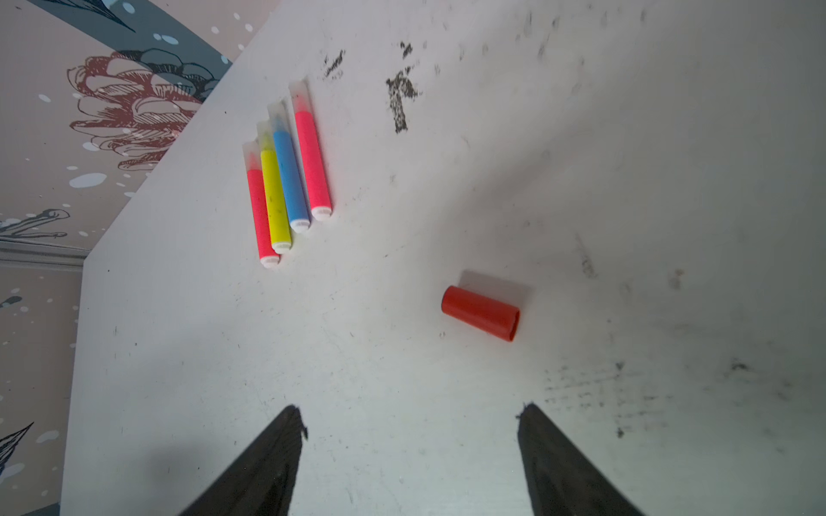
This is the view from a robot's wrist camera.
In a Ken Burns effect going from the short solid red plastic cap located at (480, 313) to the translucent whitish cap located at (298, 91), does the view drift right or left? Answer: left
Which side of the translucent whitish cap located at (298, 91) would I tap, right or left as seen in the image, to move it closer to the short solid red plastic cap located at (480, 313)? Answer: left
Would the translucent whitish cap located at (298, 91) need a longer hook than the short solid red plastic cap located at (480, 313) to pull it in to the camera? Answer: yes
